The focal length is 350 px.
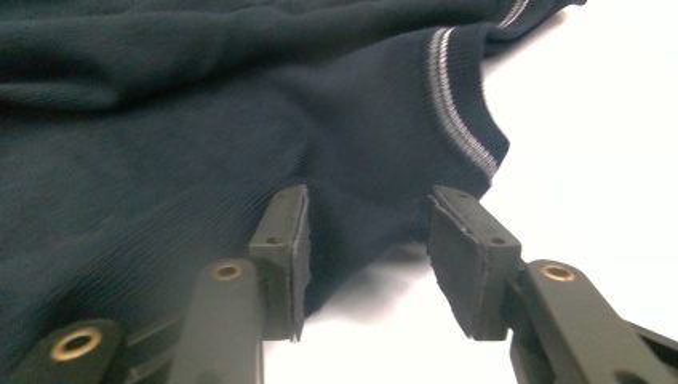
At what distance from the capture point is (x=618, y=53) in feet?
0.74

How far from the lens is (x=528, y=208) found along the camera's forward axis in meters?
0.17

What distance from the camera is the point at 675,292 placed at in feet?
0.50

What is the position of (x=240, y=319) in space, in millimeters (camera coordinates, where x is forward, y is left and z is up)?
(57, 16, -21)

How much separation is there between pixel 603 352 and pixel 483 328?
28 millimetres

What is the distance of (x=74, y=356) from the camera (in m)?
0.05

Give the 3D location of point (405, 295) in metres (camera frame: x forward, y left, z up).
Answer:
(0.153, -0.030, -0.046)

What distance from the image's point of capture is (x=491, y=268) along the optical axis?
2.88 inches

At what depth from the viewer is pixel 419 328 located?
14.7 cm

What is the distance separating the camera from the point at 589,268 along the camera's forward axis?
15.8 centimetres

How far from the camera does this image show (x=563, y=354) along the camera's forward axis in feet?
0.17

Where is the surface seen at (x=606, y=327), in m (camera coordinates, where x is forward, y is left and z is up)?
(0.055, -0.043, -0.022)

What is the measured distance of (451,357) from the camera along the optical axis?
0.14 m
